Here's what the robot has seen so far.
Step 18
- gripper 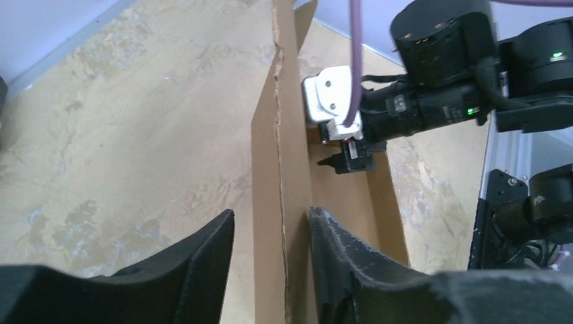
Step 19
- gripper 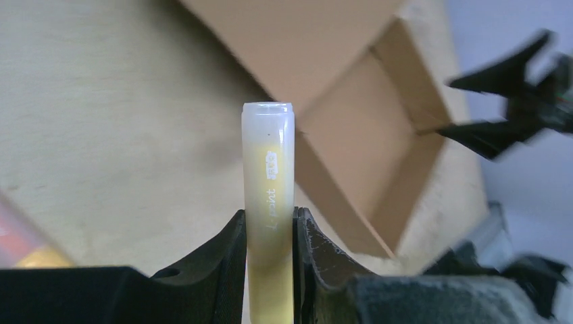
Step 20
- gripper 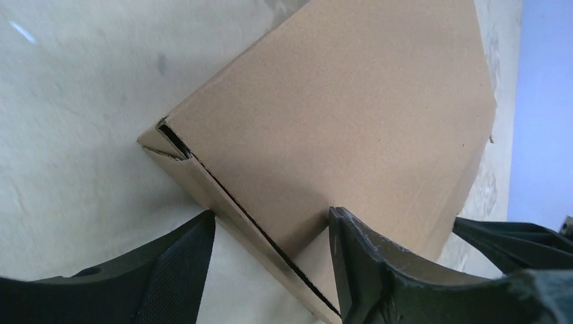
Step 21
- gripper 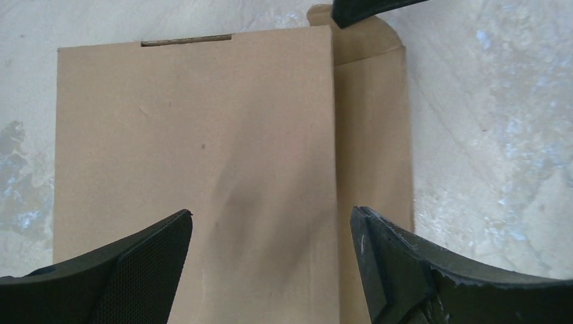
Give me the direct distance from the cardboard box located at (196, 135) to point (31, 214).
approximately 20.0 cm

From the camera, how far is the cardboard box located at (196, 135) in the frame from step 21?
approximately 17.5 cm

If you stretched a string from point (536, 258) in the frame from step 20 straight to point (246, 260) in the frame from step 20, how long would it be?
approximately 22.1 cm

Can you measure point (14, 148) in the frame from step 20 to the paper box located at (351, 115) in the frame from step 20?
approximately 15.7 cm

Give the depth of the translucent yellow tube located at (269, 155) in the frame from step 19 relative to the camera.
approximately 11.8 cm

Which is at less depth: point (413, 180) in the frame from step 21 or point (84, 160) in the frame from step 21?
point (84, 160) in the frame from step 21

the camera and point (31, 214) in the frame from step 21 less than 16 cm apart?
no

